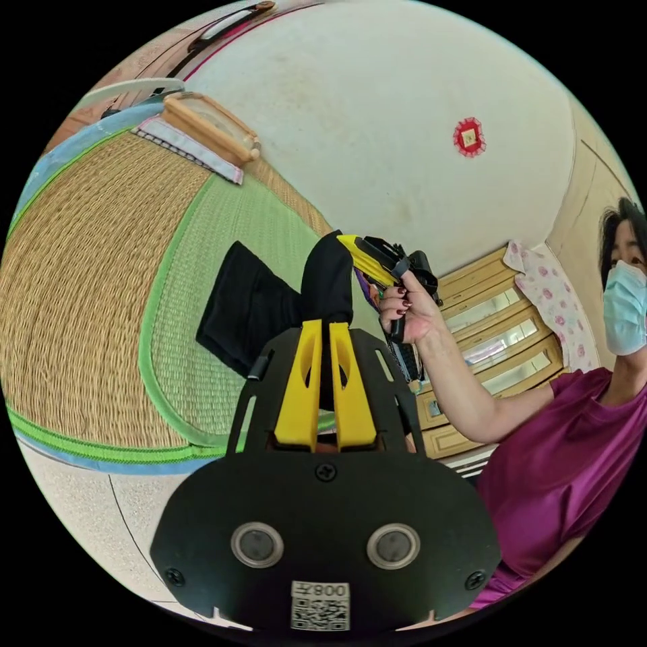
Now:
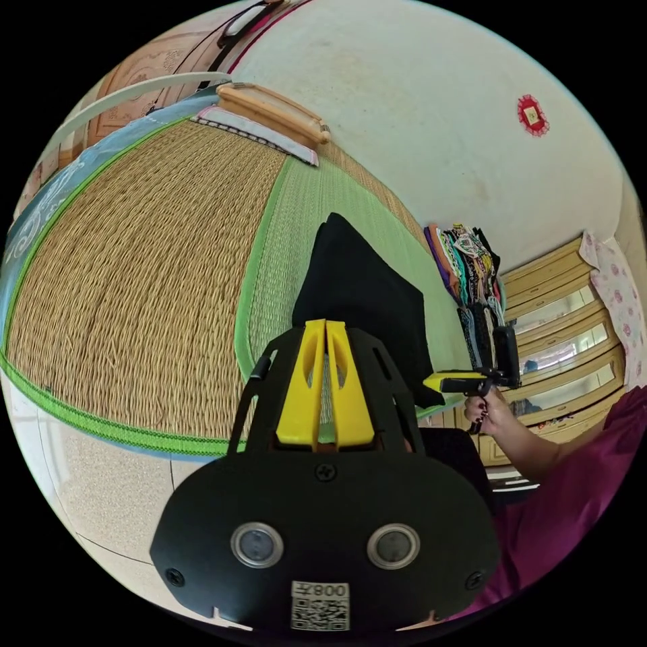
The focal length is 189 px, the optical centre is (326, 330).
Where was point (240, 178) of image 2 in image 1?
[159, 198]
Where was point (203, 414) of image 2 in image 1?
[116, 425]
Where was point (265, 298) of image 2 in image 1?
[166, 317]
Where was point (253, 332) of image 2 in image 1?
[155, 350]
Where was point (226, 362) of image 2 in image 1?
[132, 378]
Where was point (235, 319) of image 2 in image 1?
[139, 337]
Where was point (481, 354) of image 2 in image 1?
[405, 359]
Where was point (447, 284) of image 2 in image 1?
[368, 296]
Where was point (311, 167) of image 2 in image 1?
[234, 185]
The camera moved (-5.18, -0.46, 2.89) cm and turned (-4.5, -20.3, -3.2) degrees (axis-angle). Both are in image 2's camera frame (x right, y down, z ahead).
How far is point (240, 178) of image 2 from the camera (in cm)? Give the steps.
Same point in image 1: (159, 198)
Lens distortion: too large to triangulate
Depth by eye: about 26.3 cm
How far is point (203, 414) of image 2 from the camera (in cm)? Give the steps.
Same point in image 1: (116, 425)
Lens distortion: too large to triangulate
Depth by eye: about 14.5 cm
